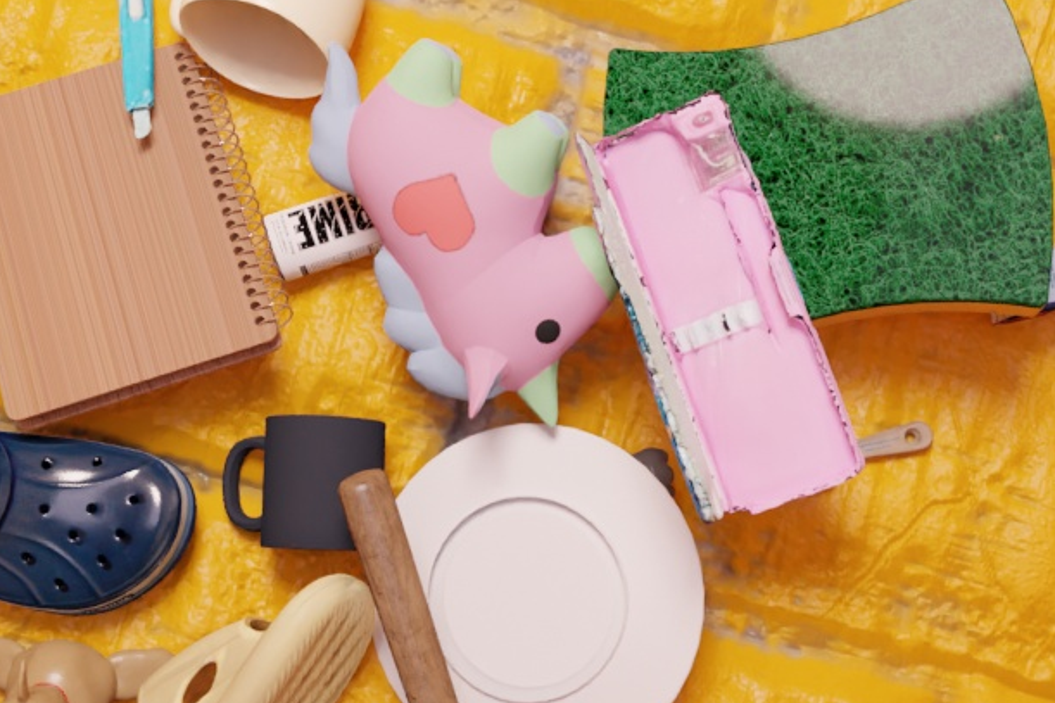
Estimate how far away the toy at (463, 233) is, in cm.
90.8
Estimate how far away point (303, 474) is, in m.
0.91
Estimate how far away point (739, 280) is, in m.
0.81
